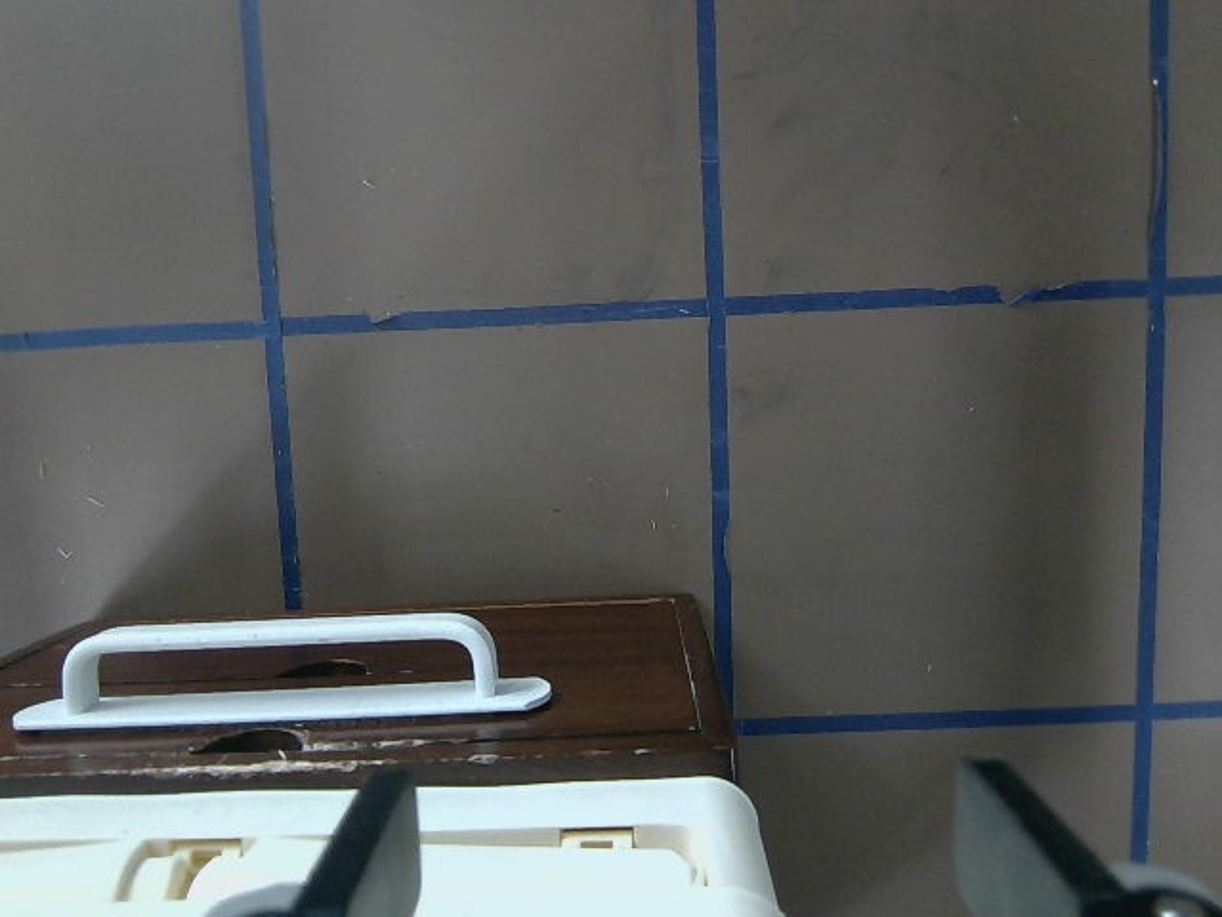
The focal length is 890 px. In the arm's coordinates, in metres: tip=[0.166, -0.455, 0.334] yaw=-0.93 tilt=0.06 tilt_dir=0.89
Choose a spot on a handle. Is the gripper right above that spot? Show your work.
Handle: at (440, 625)
Where the gripper would land: (650, 536)
Gap right in the picture ≈ -0.083 m
Gap up in the picture ≈ -0.011 m
Picture right, in the arm's axes = (cos(yaw), sin(yaw)) = (cos(-0.93), sin(-0.93)) = (0.598, -0.802)
Picture up, in the arm's axes = (-sin(yaw), cos(yaw)) = (0.802, 0.598)
Move = gap right × picture right + gap up × picture up = -0.083 × (0.598, -0.802) + (-0.011) × (0.802, 0.598) = (-0.058, 0.060) m
New position = tip + move = (0.166, -0.455) + (-0.058, 0.060) = (0.108, -0.395) m
Length of the move = √((-0.058)² + 0.060²) = 0.083 m
Lined up (within 0.02 m)? 0.083 ≥ 0.02, so no
